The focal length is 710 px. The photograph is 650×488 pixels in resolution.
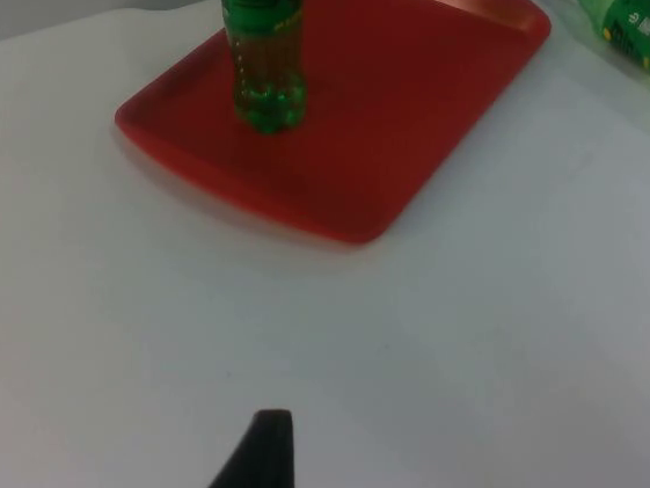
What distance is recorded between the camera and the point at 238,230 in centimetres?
53.0

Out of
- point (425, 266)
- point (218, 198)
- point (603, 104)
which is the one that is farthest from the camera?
point (603, 104)

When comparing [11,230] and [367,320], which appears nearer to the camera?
[367,320]

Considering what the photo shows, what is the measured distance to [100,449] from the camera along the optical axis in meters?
0.414

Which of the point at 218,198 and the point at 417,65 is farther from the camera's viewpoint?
the point at 417,65

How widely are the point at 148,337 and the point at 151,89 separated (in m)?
0.250

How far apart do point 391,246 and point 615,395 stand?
178 mm

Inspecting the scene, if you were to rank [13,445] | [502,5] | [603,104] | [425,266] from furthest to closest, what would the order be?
[502,5] > [603,104] > [425,266] > [13,445]

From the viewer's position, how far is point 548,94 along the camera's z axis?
640 mm

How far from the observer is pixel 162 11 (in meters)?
0.724

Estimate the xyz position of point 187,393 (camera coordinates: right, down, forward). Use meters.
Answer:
(-0.086, 0.093, 0.439)

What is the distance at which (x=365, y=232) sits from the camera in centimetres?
51.6

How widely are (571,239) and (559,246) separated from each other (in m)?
0.012

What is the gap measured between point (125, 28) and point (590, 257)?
48.3cm

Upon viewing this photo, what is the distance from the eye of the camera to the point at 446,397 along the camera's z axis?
0.440 meters

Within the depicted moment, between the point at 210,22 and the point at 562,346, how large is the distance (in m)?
0.463

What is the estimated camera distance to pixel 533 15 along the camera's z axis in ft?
2.266

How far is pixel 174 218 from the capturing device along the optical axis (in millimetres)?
537

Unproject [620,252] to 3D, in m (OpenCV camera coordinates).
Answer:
(0.212, 0.006, 0.519)

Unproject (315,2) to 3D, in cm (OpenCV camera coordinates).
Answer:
(-1.0, -24.4, 73.1)

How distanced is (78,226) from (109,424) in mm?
171

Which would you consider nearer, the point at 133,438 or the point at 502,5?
the point at 133,438

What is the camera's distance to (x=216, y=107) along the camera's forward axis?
2.030 feet
